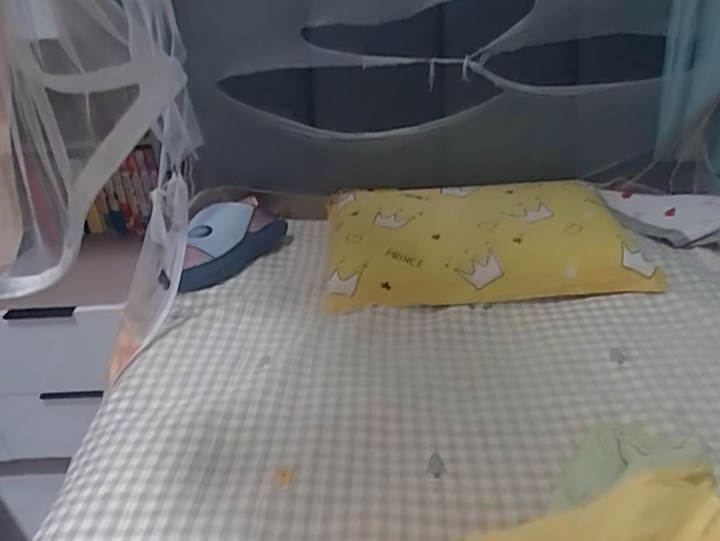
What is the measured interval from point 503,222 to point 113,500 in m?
0.850

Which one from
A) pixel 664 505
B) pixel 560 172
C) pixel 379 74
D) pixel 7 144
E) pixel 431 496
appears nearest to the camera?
pixel 7 144

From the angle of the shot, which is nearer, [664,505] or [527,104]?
[664,505]

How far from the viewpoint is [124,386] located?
0.940 m

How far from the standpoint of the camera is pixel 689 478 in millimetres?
701

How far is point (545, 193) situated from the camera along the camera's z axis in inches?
49.13

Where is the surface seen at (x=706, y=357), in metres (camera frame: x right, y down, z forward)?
(0.552, 0.139, 0.915)

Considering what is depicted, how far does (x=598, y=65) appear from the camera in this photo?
0.975 metres

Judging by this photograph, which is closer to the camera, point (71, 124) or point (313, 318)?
point (71, 124)

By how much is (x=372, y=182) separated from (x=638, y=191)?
0.613 metres

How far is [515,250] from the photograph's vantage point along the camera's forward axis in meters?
1.131

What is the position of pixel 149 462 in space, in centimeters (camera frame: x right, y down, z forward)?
(-29.8, 27.1, 81.1)

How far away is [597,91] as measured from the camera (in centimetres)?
106.8

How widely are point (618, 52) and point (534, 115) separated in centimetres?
23.0

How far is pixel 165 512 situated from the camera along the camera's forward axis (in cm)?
74.1

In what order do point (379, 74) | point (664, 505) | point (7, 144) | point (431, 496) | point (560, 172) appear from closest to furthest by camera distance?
point (7, 144), point (664, 505), point (431, 496), point (379, 74), point (560, 172)

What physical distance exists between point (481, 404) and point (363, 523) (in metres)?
0.289

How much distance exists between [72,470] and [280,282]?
1.661 feet

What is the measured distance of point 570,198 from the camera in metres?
1.228

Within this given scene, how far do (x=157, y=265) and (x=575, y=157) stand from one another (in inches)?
36.51

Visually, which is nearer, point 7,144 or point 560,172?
point 7,144

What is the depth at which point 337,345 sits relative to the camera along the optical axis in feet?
3.397

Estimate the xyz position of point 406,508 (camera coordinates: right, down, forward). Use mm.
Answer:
(61, 306, 741)
